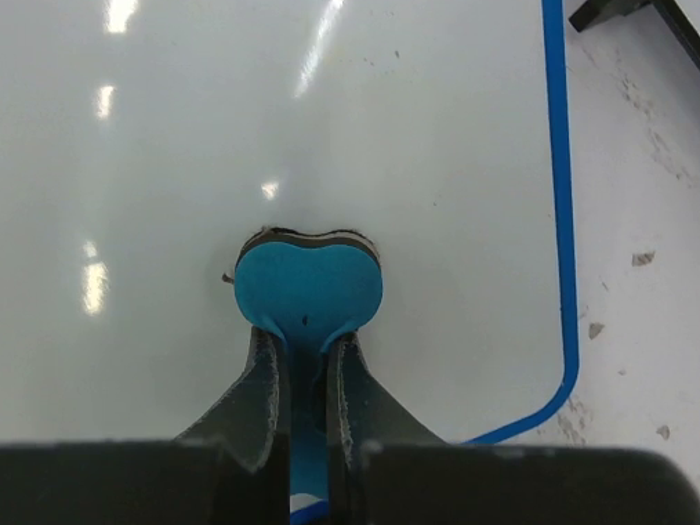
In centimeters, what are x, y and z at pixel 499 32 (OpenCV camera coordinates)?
(3.9, -6.1, 14.5)

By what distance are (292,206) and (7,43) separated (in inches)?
2.93

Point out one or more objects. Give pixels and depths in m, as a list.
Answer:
- blue heart-shaped eraser [304, 286]: 0.128 m

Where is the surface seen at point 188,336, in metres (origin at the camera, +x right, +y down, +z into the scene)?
(-0.043, 0.020, 0.143)

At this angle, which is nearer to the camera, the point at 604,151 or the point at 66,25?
the point at 66,25

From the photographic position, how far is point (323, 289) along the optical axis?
0.128 metres

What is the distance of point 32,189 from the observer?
0.124m

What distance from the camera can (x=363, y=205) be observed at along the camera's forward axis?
0.151 metres

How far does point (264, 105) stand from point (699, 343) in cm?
21.1

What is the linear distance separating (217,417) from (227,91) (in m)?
0.082

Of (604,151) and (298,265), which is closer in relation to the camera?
(298,265)

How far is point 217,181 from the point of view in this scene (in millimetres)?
137

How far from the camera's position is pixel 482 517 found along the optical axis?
32mm

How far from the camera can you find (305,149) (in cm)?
14.2

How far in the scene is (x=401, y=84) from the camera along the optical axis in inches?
5.64

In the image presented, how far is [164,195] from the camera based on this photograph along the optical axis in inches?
5.29

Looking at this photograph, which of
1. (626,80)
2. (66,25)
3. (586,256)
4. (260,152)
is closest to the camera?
(66,25)

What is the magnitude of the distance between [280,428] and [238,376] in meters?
0.071
